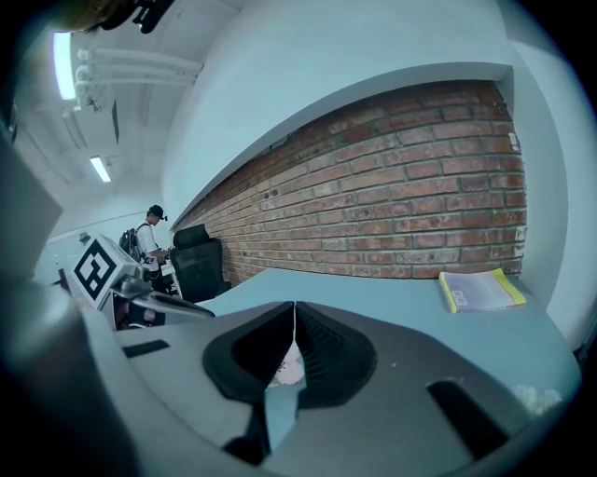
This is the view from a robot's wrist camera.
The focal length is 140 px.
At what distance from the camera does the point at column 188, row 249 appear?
105.0 cm
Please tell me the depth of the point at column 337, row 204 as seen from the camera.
54.7 cm
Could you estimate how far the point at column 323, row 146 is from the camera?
51.8 cm
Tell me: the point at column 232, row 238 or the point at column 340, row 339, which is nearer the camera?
the point at column 340, row 339
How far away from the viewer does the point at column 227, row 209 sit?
107.3 cm
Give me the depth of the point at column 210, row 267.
108.6 cm
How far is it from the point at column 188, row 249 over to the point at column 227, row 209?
50.2 cm
